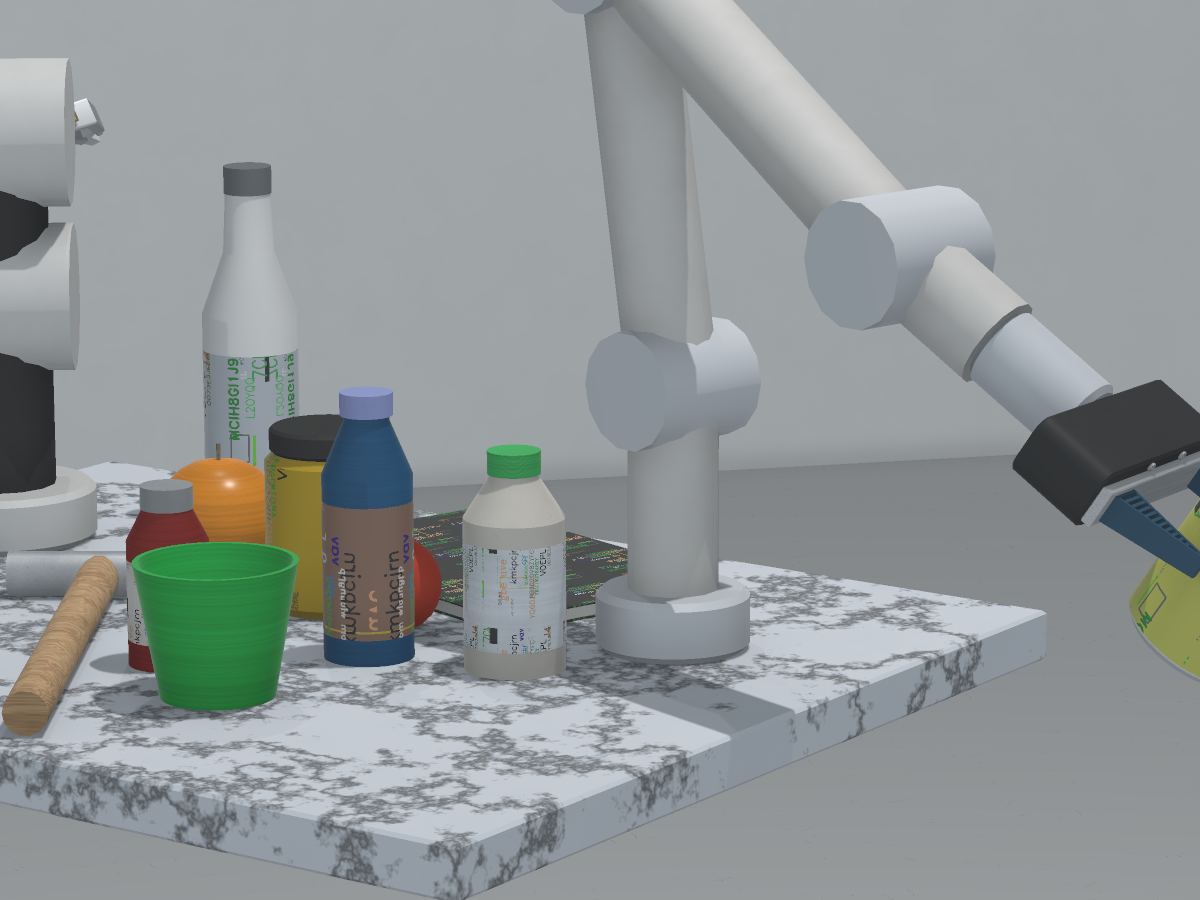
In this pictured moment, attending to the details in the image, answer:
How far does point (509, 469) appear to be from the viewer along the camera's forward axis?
2533 millimetres

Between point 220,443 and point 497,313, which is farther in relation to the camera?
point 497,313

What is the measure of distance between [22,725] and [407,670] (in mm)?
241

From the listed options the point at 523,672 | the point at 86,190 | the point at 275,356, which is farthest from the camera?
the point at 86,190

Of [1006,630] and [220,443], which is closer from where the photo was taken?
[1006,630]

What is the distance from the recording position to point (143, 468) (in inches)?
121.39

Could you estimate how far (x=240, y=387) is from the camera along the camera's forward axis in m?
2.865

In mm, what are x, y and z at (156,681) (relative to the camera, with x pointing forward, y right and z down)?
(2508, -242, 126)

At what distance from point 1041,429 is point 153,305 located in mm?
4007

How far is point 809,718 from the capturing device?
8.181 feet

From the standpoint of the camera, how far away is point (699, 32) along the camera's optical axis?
8.116 feet

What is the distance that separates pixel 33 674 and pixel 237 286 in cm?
46.4

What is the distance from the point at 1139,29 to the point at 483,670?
13.260 ft

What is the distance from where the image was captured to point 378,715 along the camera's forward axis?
2473mm

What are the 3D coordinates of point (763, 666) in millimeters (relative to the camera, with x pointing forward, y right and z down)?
(2572, 92, 121)

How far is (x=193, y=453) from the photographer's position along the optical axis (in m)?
6.241

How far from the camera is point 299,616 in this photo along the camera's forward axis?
2.680 meters
